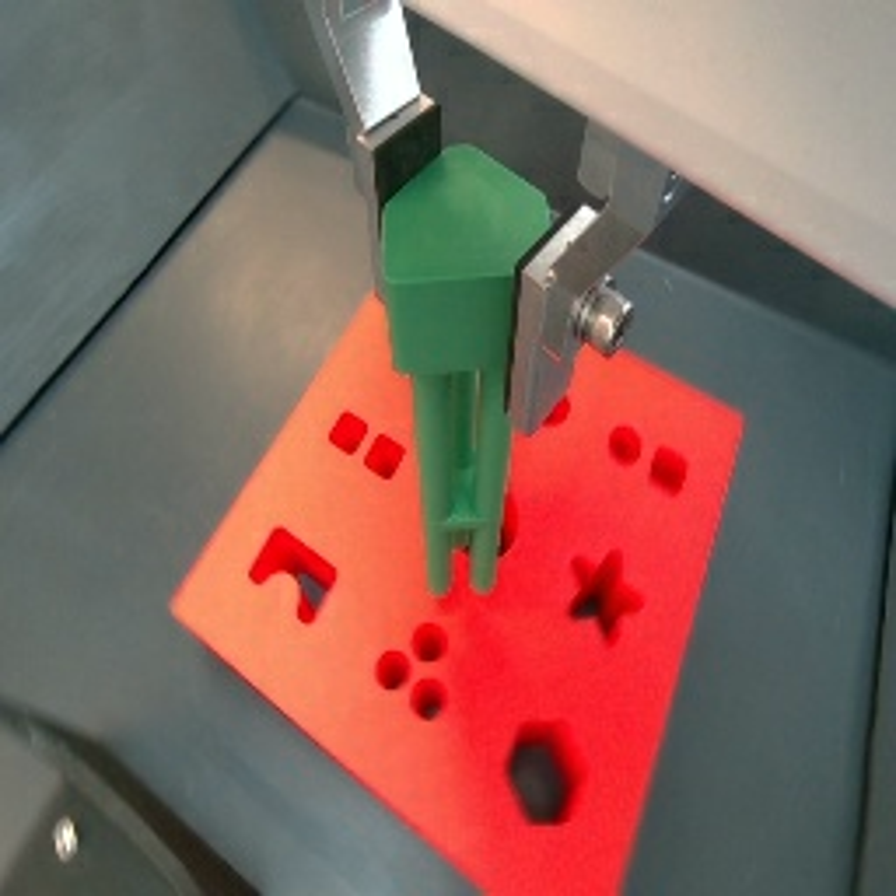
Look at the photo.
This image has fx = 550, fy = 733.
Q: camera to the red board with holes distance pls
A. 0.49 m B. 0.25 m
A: B.
